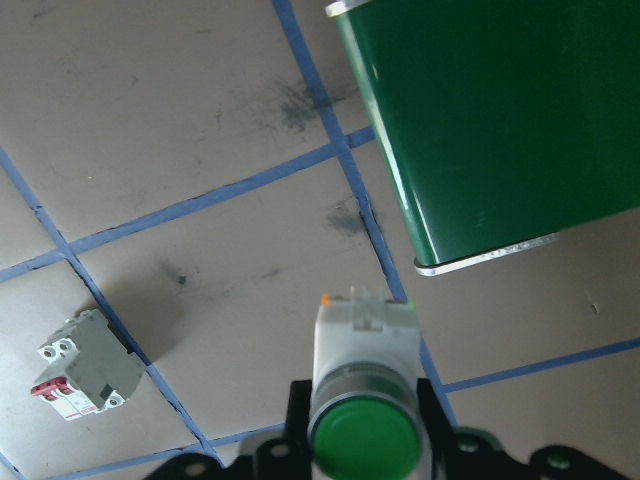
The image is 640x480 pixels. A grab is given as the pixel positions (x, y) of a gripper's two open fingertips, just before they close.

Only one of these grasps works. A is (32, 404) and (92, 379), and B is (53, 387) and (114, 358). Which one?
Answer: B

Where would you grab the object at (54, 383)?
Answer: [[49, 333], [124, 407]]

